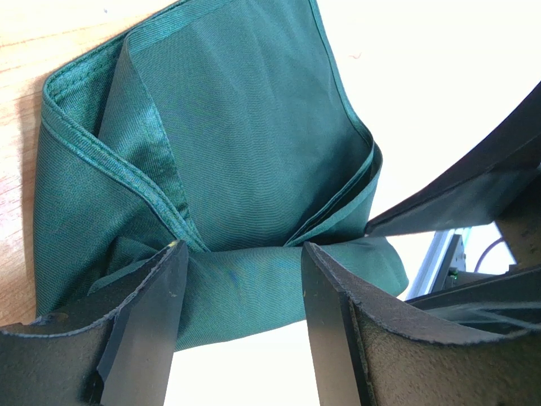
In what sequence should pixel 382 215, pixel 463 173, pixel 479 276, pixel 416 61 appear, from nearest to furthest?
pixel 463 173 < pixel 382 215 < pixel 416 61 < pixel 479 276

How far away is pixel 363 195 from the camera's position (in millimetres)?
261

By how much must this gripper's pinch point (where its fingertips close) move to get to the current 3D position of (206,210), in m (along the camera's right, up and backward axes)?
(-0.019, 0.017, -0.027)

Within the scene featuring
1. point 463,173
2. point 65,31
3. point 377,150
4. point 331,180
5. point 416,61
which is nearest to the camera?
point 65,31

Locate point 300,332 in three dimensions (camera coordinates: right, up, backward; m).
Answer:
(0.019, -0.083, -0.235)

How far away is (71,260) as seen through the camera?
120 millimetres

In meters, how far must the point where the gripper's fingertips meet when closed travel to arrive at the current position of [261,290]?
0.038

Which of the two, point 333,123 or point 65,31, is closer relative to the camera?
point 65,31

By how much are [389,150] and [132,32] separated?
0.280 metres

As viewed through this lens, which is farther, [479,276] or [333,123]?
[479,276]

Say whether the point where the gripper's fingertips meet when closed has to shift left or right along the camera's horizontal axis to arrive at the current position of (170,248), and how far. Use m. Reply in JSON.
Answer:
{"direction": "left", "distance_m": 0.025}

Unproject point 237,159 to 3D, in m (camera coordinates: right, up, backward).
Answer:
(-0.018, 0.023, -0.191)

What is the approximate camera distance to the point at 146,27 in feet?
0.476

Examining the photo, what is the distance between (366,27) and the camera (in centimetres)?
32.5

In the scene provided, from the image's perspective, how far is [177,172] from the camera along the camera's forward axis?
0.162 metres

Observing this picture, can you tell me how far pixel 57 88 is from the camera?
0.117m

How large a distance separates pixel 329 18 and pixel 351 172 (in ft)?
0.373

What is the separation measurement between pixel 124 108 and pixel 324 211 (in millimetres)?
155

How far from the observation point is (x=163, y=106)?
0.156 m

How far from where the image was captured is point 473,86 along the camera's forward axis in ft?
2.056

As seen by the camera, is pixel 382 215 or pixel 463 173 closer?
pixel 463 173

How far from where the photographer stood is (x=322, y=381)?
0.112 m

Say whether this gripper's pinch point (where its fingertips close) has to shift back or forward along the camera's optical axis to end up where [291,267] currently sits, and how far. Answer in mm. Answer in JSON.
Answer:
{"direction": "forward", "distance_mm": 46}

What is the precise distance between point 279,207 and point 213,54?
0.091 metres

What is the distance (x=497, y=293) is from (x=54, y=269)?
17.7cm

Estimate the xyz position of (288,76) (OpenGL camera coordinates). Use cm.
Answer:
(1.0, 7.8, -22.7)

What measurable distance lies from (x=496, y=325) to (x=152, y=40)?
20.2 cm
